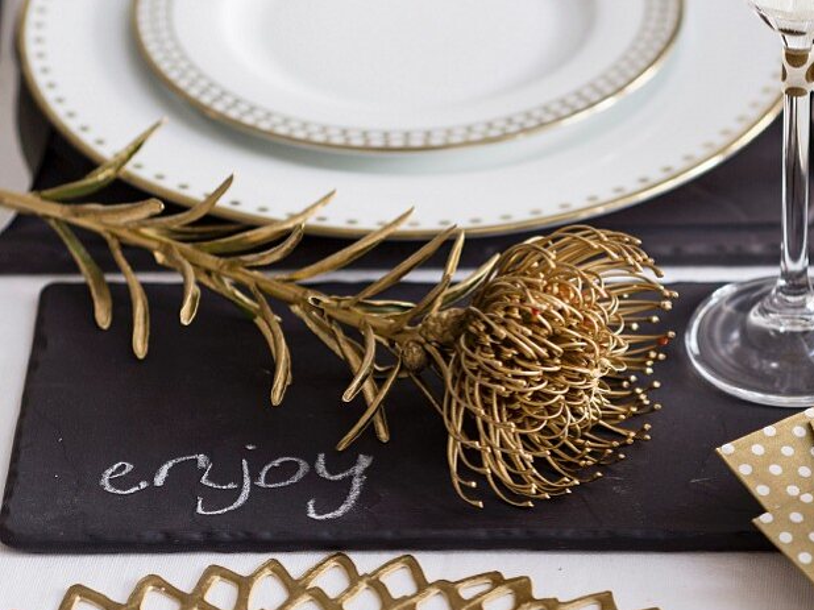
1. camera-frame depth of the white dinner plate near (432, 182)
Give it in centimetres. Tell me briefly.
84.8cm from the camera.
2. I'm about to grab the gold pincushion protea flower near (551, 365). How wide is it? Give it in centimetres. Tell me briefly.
8.3cm wide.
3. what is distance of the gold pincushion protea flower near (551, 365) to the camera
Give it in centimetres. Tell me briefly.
71.0cm from the camera.
